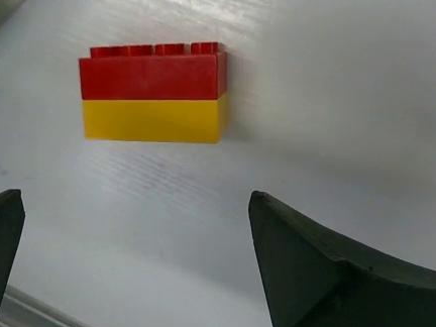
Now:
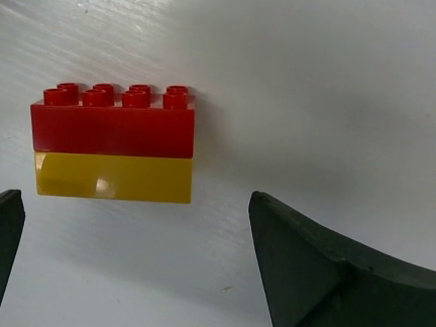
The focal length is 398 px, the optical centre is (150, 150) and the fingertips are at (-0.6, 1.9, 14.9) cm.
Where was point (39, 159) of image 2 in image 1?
[86, 107]
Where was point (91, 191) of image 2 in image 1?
[129, 133]
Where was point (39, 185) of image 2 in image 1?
[86, 130]
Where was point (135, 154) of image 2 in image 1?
[166, 97]
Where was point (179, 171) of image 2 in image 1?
[205, 112]
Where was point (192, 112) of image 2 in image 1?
[216, 56]
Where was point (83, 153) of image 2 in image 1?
[122, 99]
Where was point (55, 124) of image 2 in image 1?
[98, 74]
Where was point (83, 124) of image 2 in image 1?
[121, 73]
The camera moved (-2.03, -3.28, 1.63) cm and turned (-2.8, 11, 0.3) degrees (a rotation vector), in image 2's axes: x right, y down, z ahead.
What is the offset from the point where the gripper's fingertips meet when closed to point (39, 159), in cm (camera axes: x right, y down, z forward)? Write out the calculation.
Match in image 1: (86, 107)
Lens distortion: small
With the camera's turn undone = (86, 107) rotated by (2.8, -11, -0.3) degrees = (3, 85)
Shift in y = 85 − 159 = -74 px
Pixels from centre = 85 − 150 = -65 px
Depth = (focal length × move down − pixels from centre × move ahead) ÷ shift = (398 × (-3.28) − (-65) × 1.63) ÷ (-74) = (-1305.44 − (-105.95)) ÷ (-74) = -1199.49 ÷ (-74) = 16.2 cm
Right of the camera = (x − centre x) × depth ÷ focal length = (39 − 150) × 16.2 ÷ 398 = -4.5 cm
Down from the camera = (y − centre y) × depth ÷ focal length = (159 − 150) × 16.2 ÷ 398 = 0.4 cm
Offset = (right, down, depth) − fingertips = (-4.5, 0.4, 16.2) − (-0.6, 1.9, 14.9) = (-3.9, -1.5, 1.3) cm
If I closed now, would that point be between the fingertips? no
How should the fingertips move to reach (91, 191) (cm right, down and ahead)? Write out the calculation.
Match in image 1: (129, 133)
Lens distortion: small
With the camera's turn undone = (129, 133) rotated by (2.8, -11, -0.3) degrees = (50, 113)
Shift in y = 113 − 191 = -78 px
Pixels from centre = 113 − 150 = -37 px
Depth = (focal length × move down − pixels from centre × move ahead) ÷ shift = (398 × (-3.28) − (-37) × 1.63) ÷ (-78) = (-1305.44 − (-60.31)) ÷ (-78) = -1245.13 ÷ (-78) = 16.0 cm
Right of the camera = (x − centre x) × depth ÷ focal length = (91 − 150) × 16.0 ÷ 398 = -2.4 cm
Down from the camera = (y − centre y) × depth ÷ focal length = (191 − 150) × 16.0 ÷ 398 = 1.6 cm
Offset = (right, down, depth) − fingertips = (-2.4, 1.6, 16.0) − (-0.6, 1.9, 14.9) = (-1.8, -0.3, 1.1) cm
If I closed now, would that point be between the fingertips? maybe
